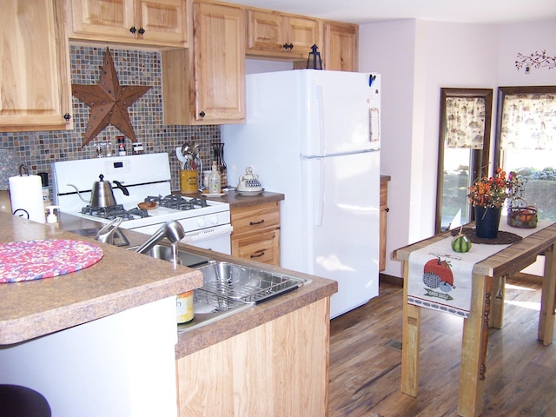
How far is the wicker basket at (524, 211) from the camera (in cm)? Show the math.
Opposite edges: (520, 196), (520, 228)
Physical size ≈ 18.9 cm
Size in pixels = 228 − 196 = 32 px
Focal length ≈ 540 px
Distance = focal length × physical size / size in pixels = 540 × 18.9 / 32 = 318.9 cm
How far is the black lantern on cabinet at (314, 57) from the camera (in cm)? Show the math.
Opposite edges: (314, 44), (314, 69)
Physical size ≈ 18.1 cm
Size in pixels = 69 − 44 = 25 px
Distance = focal length × physical size / size in pixels = 540 × 18.1 / 25 = 391.0 cm
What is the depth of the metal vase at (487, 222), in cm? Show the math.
Opposite edges: (487, 206), (487, 239)
Physical size ≈ 17.4 cm
Size in pixels = 239 − 206 = 33 px
Distance = focal length × physical size / size in pixels = 540 × 17.4 / 33 = 284.7 cm
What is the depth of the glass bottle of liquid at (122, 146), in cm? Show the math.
Opposite edges: (120, 135), (122, 155)
Physical size ≈ 13.3 cm
Size in pixels = √((122 − 120)² + (155 − 135)²) = 20 px
Distance = focal length × physical size / size in pixels = 540 × 13.3 / 20 = 359.1 cm
